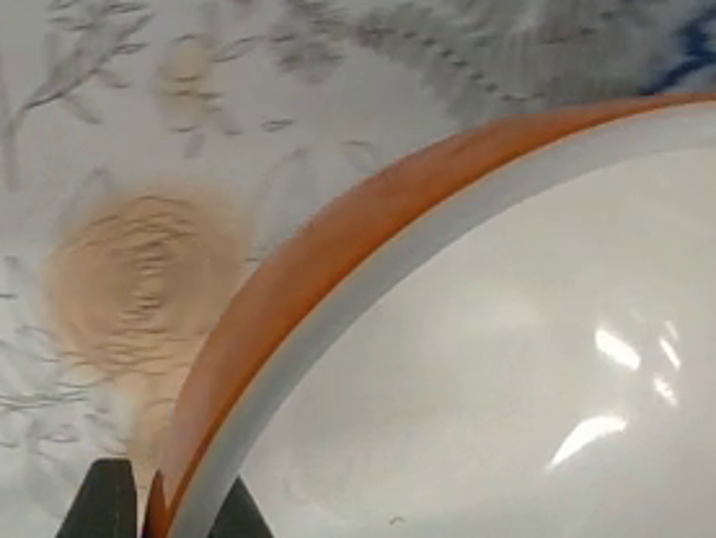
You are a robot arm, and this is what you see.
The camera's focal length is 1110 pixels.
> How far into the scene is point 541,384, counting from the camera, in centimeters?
18.0
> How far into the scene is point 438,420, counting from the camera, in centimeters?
17.7
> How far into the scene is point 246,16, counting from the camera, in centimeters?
22.7
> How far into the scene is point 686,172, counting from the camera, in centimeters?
15.6
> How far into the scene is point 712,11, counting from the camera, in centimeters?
24.1
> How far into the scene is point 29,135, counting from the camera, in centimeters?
21.1
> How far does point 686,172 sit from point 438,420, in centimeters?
5.2
